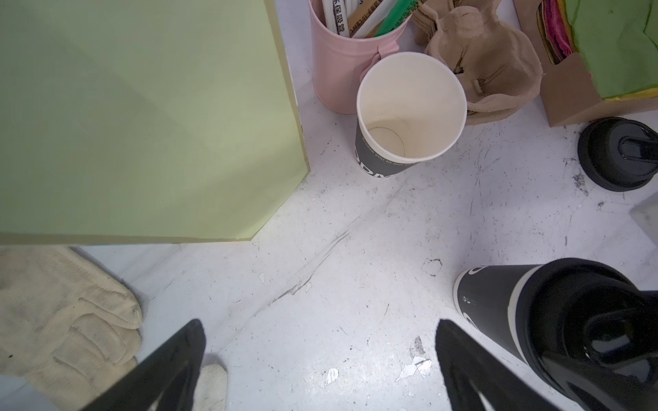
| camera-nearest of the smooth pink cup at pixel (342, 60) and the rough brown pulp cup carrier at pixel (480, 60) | smooth pink cup |
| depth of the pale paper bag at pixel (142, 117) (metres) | 0.075 |
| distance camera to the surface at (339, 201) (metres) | 0.288 |
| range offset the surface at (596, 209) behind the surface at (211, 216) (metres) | 0.131 |
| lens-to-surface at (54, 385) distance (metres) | 0.252 |
